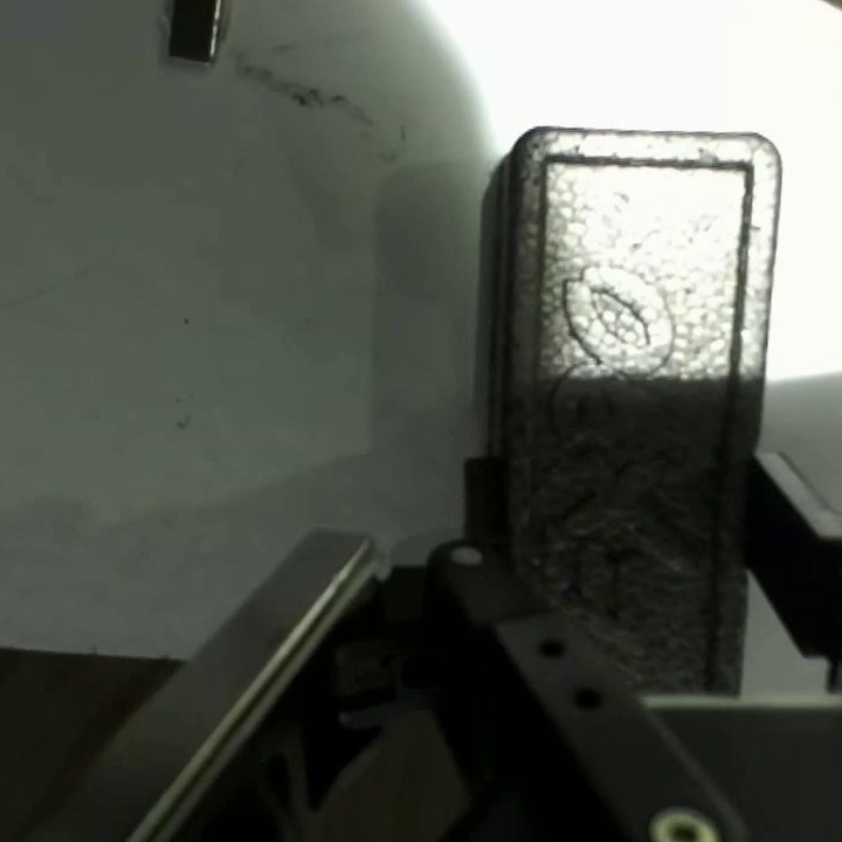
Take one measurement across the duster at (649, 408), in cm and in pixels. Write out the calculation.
Real size: about 5.1 cm
Edges: (490, 397), (759, 417)
Size in the image = sqrt((759 - 490)^2 + (417 - 397)^2) = 270 px
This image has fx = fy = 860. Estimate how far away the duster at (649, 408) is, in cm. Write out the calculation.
Distance = focal length * real size / size in the image = 860 * 5.1 / 270 = 16.2 cm
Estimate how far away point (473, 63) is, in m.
0.180
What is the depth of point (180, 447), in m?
0.198
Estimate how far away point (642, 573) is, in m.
0.164
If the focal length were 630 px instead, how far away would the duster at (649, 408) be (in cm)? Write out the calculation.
Distance = focal length * real size / size in the image = 630 * 5.1 / 270 = 11.9 cm
